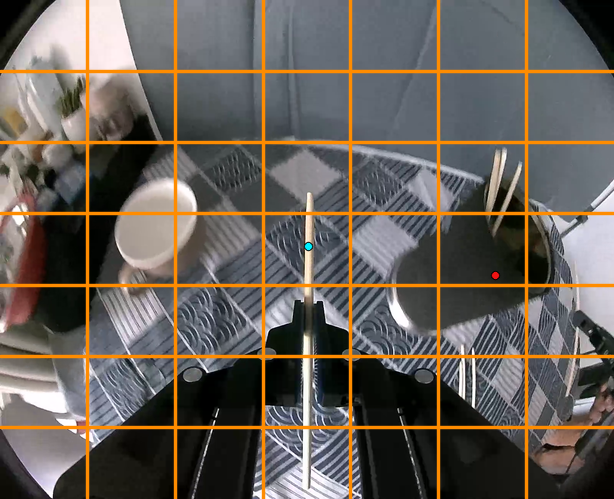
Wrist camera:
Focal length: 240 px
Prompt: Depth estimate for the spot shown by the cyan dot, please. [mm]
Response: 145

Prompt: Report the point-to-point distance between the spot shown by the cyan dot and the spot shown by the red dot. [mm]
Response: 131

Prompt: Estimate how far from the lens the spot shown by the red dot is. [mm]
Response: 122

